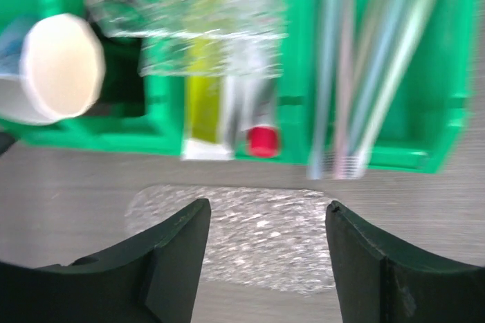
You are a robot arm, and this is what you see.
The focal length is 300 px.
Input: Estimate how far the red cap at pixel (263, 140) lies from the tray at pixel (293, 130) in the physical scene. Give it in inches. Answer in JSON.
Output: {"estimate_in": 1.1}
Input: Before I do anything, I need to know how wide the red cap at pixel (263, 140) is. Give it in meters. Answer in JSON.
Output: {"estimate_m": 0.027}
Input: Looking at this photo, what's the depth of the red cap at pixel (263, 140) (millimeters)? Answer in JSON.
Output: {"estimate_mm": 249}
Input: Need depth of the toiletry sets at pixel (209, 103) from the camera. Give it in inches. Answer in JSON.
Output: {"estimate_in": 9.8}
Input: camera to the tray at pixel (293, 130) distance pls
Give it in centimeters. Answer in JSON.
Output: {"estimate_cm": 23.9}
